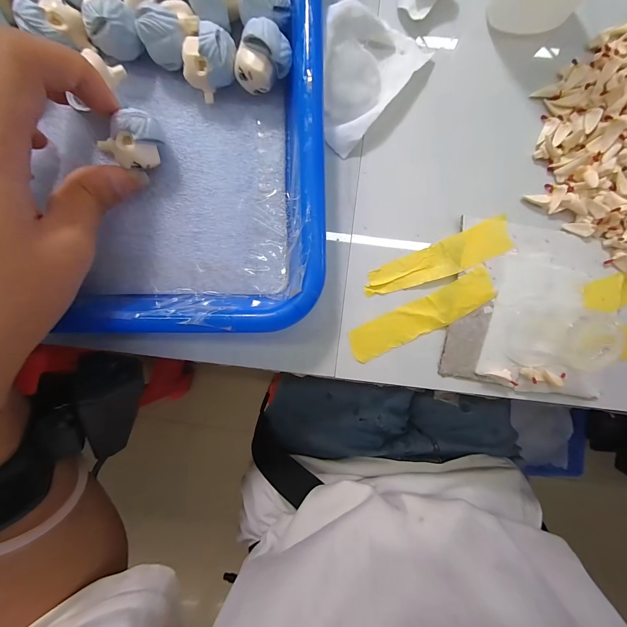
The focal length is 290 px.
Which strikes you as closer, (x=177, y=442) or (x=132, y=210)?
(x=132, y=210)

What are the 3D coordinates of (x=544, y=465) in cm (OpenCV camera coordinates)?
(71.3, 46.8, 89.2)

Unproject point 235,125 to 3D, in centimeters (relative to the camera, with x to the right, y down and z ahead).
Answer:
(-4.2, -10.0, 15.4)

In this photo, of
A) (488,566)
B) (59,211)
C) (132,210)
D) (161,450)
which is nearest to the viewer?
(59,211)

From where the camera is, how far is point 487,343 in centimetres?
16.2

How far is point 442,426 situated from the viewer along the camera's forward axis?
0.32 m

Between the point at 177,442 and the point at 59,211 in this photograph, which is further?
the point at 177,442

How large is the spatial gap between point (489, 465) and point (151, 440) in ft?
2.96

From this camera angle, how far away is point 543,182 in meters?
0.16

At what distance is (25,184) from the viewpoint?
104 millimetres

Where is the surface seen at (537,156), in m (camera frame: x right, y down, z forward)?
(0.124, -0.087, 0.160)

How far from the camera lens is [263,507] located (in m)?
0.28

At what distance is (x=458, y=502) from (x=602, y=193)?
0.807 ft

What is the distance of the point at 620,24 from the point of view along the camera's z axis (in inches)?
6.13

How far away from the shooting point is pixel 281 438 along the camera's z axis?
321 mm

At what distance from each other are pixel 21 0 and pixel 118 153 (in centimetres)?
7.5

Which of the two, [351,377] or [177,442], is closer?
[351,377]

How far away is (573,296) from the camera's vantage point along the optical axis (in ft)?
0.52

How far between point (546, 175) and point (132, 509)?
1114mm

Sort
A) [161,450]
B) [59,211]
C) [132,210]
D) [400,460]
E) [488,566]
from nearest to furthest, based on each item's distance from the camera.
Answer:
[59,211] < [132,210] < [488,566] < [400,460] < [161,450]

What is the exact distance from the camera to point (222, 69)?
0.451 feet

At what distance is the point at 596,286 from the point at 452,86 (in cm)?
13.8

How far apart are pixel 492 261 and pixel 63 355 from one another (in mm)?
224
